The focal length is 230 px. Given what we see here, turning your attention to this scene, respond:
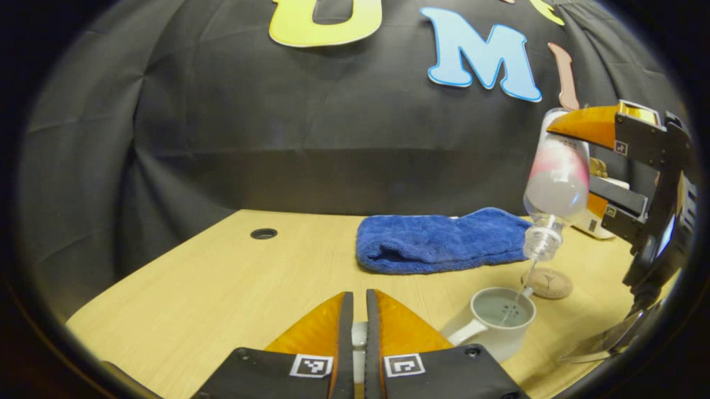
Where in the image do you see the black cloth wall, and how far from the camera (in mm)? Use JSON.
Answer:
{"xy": [328, 124], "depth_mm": 512}

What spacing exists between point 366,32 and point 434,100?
0.27 metres

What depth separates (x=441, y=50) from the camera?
0.44 m

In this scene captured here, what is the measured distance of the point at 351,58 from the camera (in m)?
0.46

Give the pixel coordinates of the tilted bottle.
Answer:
(553, 188)

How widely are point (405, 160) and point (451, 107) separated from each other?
7.81 inches

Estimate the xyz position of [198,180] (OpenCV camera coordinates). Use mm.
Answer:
(-459, -61, 558)

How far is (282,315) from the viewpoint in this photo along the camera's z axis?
220 mm

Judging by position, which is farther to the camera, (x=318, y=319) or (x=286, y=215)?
(x=286, y=215)

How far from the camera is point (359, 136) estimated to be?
1.704 ft

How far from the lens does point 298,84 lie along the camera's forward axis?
48.1cm

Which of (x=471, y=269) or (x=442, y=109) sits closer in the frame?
(x=471, y=269)

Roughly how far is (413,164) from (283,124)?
1.106ft

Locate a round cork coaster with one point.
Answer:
(550, 283)

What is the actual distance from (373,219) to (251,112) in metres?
0.43

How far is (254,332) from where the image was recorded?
0.18 metres

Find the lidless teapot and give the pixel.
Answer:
[496,320]

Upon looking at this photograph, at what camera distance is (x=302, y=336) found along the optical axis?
0.09m

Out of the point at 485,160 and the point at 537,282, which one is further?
the point at 485,160

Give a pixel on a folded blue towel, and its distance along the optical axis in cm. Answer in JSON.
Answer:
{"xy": [443, 240], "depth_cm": 35.8}

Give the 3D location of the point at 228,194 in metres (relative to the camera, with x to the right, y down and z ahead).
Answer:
(-0.359, -0.014, 0.576)

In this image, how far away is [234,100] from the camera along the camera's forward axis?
48.8 centimetres
